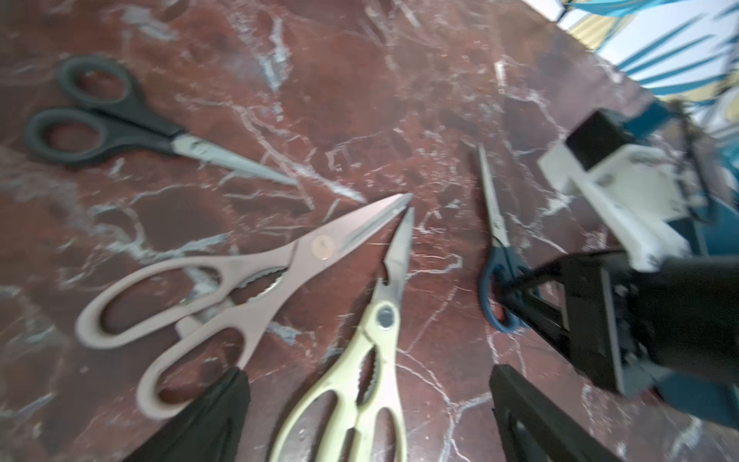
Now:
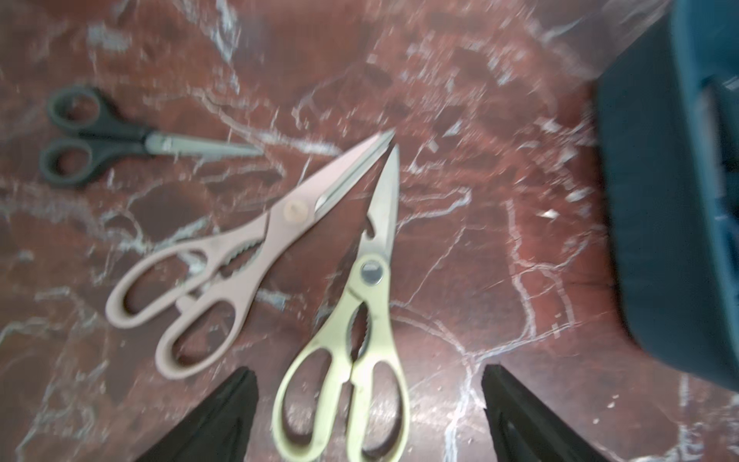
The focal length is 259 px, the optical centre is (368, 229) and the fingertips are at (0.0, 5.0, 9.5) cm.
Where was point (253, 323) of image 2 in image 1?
[258, 357]
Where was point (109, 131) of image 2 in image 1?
[133, 117]
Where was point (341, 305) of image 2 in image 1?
[354, 347]
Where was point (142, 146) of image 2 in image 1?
[169, 144]
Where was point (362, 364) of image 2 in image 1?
[367, 410]
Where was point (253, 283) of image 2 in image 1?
[270, 312]
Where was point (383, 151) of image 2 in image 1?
[401, 209]
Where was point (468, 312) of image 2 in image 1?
[455, 363]
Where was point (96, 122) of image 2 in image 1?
[117, 103]
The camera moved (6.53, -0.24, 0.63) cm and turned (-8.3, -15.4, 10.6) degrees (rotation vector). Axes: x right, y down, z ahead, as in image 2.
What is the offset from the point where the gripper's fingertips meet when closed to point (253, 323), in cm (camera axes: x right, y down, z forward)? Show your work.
Match in image 1: (258, 357)
Lens distortion: small
Without the rotation = (258, 357) rotated by (8.3, 15.4, -10.6) degrees = (356, 317)
Disparity in x = 356 - 253 = 103 px
Pixels from centre = 356 - 368 = -12 px
Depth = (focal length * move right - pixels from centre * move ahead) / disparity = (259 * 6.53 - (-12) * 0.63) / 103 = (1691.27 - (-7.56)) / 103 = 1698.83 / 103 = 16.5 cm
Right of the camera: about -7.4 cm
Down from the camera: about 5.6 cm
From the fingertips = (right, down, depth) - fingertips = (-7.4, 5.6, 16.5) - (0.0, 5.0, 9.5) = (-7.4, 0.6, 7.0) cm
Is that point where the fingertips would close? no
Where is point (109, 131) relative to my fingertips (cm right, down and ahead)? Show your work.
Match in image 1: (133, 117)
Lens distortion: small
Without the rotation = (133, 117) rotated by (8.3, 15.4, -10.6) degrees = (212, 130)
Disparity in x = 212 - 109 = 103 px
Pixels from centre = 212 - 368 = -156 px
Depth = (focal length * move right - pixels from centre * move ahead) / disparity = (259 * 6.53 - (-156) * 0.63) / 103 = (1691.27 - (-98.28)) / 103 = 1789.55 / 103 = 17.4 cm
Right of the camera: about -17.5 cm
Down from the camera: about -6.2 cm
From the fingertips = (right, down, depth) - fingertips = (-17.5, -6.2, 17.4) - (0.0, 5.0, 9.5) = (-17.5, -11.2, 7.9) cm
Is that point where the fingertips would close? no
